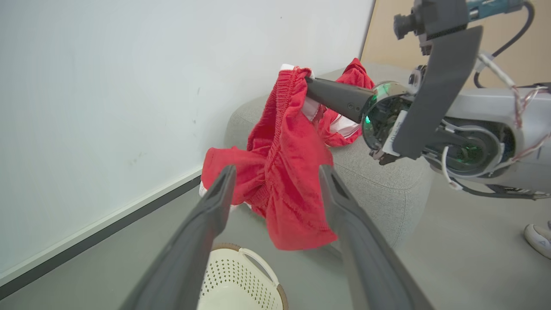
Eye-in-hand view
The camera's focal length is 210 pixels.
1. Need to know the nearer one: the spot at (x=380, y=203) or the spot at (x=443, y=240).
the spot at (x=380, y=203)
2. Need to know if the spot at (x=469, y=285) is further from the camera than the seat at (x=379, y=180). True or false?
true
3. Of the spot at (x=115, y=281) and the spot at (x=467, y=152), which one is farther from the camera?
the spot at (x=115, y=281)
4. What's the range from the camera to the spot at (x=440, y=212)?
76.5 centimetres
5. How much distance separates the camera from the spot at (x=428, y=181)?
45.7 centimetres
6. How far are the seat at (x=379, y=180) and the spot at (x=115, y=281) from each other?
67.6 centimetres
